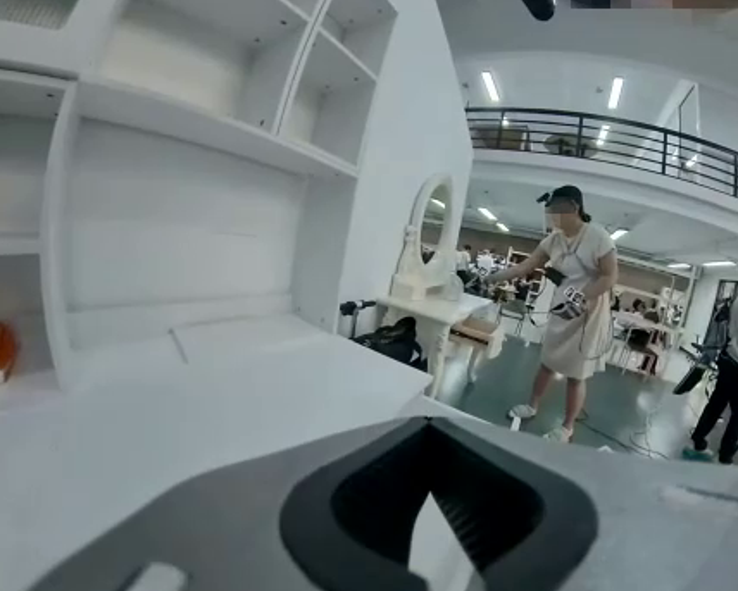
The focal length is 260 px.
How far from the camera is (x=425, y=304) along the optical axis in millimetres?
1428

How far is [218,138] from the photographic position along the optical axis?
0.543 metres

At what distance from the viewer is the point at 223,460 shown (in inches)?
12.93

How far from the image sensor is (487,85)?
4005mm

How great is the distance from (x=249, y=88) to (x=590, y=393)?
342.5 cm

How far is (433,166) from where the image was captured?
60.56 inches

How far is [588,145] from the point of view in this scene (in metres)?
2.637

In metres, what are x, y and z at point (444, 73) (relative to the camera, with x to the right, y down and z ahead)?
(0.421, -1.457, 1.330)

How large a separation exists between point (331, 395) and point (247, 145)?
2.029ft

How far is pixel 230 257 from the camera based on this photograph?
29.98 inches

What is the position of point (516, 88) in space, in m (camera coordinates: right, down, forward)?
(2.768, -4.238, 3.830)

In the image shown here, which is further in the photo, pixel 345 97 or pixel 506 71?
pixel 506 71

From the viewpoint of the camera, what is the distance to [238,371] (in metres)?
0.559

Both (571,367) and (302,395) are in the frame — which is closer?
(302,395)

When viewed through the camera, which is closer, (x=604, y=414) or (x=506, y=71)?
(x=604, y=414)

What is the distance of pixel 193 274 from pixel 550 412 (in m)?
2.362

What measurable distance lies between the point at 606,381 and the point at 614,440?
137.1cm

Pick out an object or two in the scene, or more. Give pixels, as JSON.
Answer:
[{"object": "oval mirror", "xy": [430, 250]}]
